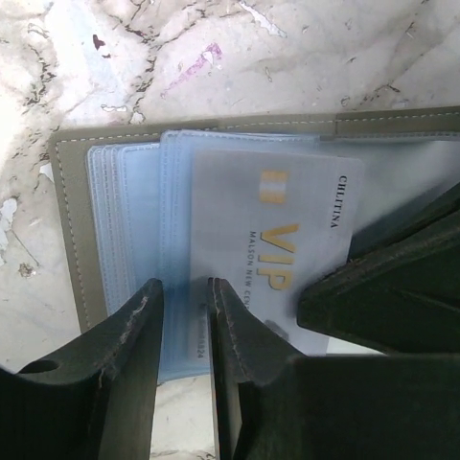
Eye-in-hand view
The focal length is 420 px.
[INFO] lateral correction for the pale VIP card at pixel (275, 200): Right by 3.1 cm.
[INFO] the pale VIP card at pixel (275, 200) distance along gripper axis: 1.8 cm.
